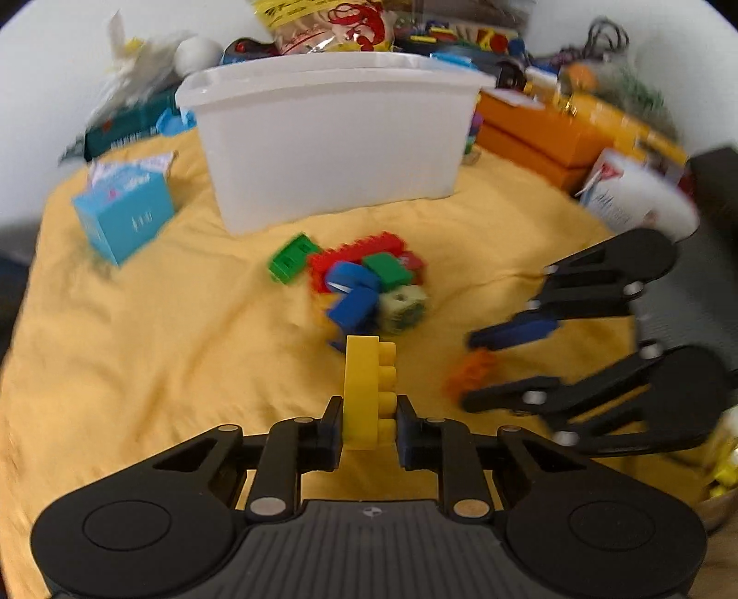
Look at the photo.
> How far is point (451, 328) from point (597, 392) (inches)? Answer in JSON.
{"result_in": 4.6}
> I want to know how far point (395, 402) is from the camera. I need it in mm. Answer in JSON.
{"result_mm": 139}
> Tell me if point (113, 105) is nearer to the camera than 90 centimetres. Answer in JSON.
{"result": true}
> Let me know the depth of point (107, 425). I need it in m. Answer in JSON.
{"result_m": 0.160}
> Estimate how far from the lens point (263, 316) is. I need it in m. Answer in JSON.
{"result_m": 0.225}
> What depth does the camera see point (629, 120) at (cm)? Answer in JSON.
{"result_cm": 33.7}
